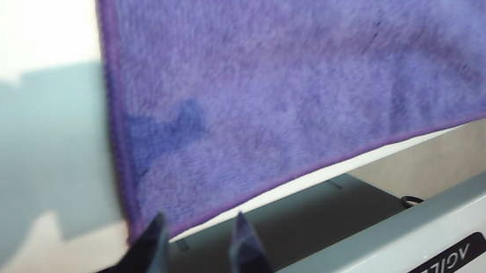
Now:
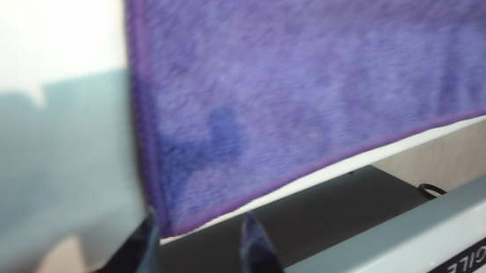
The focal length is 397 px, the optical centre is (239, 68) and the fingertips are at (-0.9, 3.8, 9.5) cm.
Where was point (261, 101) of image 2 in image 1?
[224, 127]
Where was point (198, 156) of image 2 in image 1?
[168, 177]
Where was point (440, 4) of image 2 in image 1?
[381, 37]
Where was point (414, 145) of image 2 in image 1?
[372, 160]
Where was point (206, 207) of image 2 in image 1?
[177, 221]
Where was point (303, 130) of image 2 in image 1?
[264, 150]
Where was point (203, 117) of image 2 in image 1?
[172, 143]
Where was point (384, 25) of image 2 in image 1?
[332, 57]
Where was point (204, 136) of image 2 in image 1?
[173, 159]
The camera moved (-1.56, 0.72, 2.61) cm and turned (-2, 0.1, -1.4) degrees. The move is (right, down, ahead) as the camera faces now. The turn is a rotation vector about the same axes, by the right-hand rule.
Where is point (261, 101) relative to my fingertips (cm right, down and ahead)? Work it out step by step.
In image 1: (224, 127)
Lens distortion: small
Corrected for the turn = (224, 127) rotated by (2, -0.1, 1.4) degrees = (222, 113)
Parallax in x = 222 − 261 = -39 px
Pixels from centre = 222 − 239 = -17 px
Depth = (focal length × move right − pixels from centre × move ahead) ÷ parallax = (397 × (-1.56) − (-17) × 2.61) ÷ (-39) = (-619.32 − (-44.37)) ÷ (-39) = -574.95 ÷ (-39) = 14.7 cm
Right of the camera = (x − centre x) × depth ÷ focal length = (261 − 239) × 14.7 ÷ 397 = 0.8 cm
Down from the camera = (y − centre y) × depth ÷ focal length = (101 − 68) × 14.7 ÷ 397 = 1.2 cm
From the fingertips = (right, down, depth) − fingertips = (0.8, 1.2, 14.7) − (-0.9, 3.8, 9.5) = (1.7, -2.6, 5.2) cm
Between the fingers? no
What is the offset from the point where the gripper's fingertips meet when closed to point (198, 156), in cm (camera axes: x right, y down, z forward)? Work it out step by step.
In image 1: (168, 177)
Lens distortion: small
Corrected for the turn = (168, 177) rotated by (2, -0.1, 1.4) degrees = (165, 161)
Parallax in x = 165 − 198 = -33 px
Pixels from centre = 165 − 239 = -74 px
Depth = (focal length × move right − pixels from centre × move ahead) ÷ parallax = (397 × (-1.56) − (-74) × 2.61) ÷ (-33) = (-619.32 − (-193.14)) ÷ (-33) = -426.18 ÷ (-33) = 12.9 cm
Right of the camera = (x − centre x) × depth ÷ focal length = (198 − 239) × 12.9 ÷ 397 = -1.3 cm
Down from the camera = (y − centre y) × depth ÷ focal length = (156 − 68) × 12.9 ÷ 397 = 2.9 cm
From the fingertips = (right, down, depth) − fingertips = (-1.3, 2.9, 12.9) − (-0.9, 3.8, 9.5) = (-0.4, -0.9, 3.4) cm
Between the fingers? no
